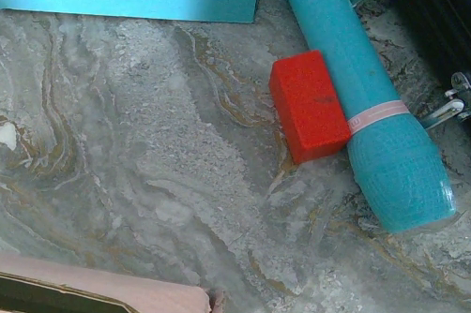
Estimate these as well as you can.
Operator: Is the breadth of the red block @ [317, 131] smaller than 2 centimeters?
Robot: no
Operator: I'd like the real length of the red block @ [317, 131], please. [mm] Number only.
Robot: 63
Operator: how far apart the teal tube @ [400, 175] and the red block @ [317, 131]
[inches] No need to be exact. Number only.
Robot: 2
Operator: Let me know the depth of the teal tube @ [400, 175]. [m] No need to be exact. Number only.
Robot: 0.19
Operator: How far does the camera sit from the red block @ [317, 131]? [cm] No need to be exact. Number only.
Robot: 21
